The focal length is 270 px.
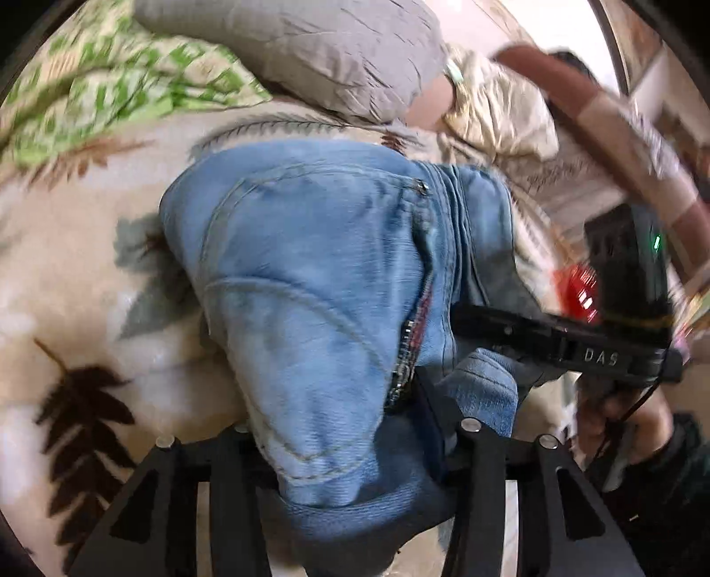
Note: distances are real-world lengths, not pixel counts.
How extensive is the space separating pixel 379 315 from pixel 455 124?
68.7 centimetres

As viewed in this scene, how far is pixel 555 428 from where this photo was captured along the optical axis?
192 mm

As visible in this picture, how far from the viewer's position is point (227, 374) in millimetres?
112

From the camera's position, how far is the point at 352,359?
0.233ft

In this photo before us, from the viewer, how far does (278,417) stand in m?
0.062

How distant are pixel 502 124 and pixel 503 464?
0.790m

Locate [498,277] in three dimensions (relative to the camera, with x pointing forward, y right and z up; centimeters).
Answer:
(15.8, 9.4, 1.8)

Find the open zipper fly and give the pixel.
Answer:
[411,337]

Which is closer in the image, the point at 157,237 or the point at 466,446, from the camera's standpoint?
the point at 466,446

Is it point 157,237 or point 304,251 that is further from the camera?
point 157,237

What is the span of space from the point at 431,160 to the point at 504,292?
0.314 metres

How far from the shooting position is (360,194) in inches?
3.80

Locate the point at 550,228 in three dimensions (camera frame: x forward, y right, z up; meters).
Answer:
(0.455, 0.423, 0.164)

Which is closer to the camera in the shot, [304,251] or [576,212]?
[304,251]

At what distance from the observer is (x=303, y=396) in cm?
6.3

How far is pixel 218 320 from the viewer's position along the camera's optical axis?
7.8cm

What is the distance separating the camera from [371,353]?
0.075m

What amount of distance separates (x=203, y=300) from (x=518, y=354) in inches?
5.70

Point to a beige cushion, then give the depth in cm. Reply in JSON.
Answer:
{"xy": [493, 107], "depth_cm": 50.5}
